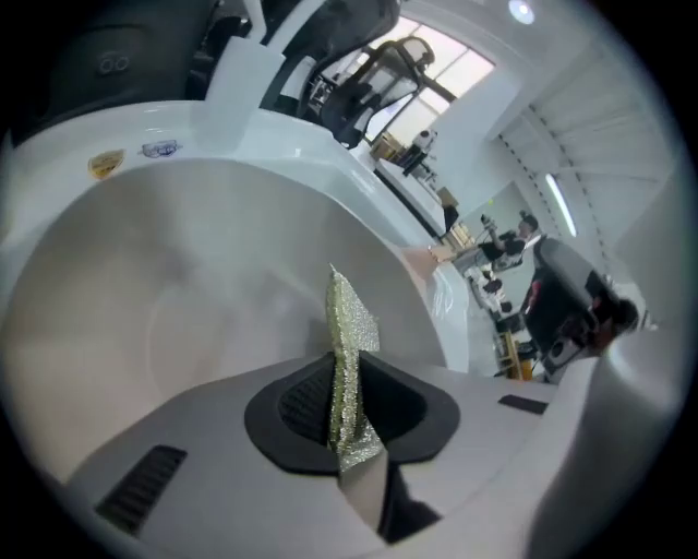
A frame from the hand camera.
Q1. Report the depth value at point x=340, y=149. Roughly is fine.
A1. Around 30 centimetres

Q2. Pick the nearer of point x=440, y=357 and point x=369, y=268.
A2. Point x=440, y=357

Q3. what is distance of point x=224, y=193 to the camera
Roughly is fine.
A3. Around 13 centimetres

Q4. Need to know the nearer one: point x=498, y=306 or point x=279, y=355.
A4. Point x=279, y=355

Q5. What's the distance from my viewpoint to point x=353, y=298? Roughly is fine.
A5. Around 13 centimetres

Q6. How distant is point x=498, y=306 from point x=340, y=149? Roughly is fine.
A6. Around 420 centimetres

